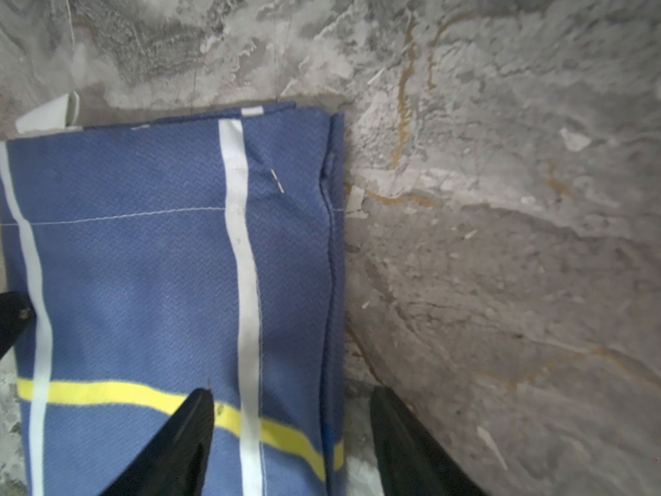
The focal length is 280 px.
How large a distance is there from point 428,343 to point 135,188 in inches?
4.59

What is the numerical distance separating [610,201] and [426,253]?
0.047m

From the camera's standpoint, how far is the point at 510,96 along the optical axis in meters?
0.086

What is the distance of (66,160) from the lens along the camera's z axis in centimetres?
9.8

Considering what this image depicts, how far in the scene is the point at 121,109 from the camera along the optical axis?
0.116 metres

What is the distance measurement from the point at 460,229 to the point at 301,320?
57 mm

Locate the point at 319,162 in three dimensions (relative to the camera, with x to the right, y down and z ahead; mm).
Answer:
(-4, -25, 85)

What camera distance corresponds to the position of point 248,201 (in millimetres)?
92

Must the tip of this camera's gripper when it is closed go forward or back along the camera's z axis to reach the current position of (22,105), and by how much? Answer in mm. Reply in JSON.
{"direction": "forward", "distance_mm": 35}

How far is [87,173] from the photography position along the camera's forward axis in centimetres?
9.8

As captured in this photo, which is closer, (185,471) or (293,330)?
(185,471)

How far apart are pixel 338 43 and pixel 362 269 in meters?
0.072

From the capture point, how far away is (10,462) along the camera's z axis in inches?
6.00

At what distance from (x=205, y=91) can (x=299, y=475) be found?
0.139 metres

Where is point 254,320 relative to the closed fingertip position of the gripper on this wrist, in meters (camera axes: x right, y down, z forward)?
(-0.017, -0.026, 0.000)

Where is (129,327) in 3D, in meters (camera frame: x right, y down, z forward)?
(-0.083, 0.030, 0.105)

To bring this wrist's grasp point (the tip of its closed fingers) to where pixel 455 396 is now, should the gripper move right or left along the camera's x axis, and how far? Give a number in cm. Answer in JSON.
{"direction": "right", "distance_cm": 5.0}

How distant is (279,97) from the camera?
100mm

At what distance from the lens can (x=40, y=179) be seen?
0.334 feet

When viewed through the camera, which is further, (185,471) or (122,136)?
(122,136)

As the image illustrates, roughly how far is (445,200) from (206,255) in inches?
3.26

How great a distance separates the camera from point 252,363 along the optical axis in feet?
0.316

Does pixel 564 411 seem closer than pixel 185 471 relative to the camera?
No

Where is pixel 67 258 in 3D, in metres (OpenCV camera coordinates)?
(-0.112, 0.004, 0.106)

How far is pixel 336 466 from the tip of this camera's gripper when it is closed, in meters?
0.024
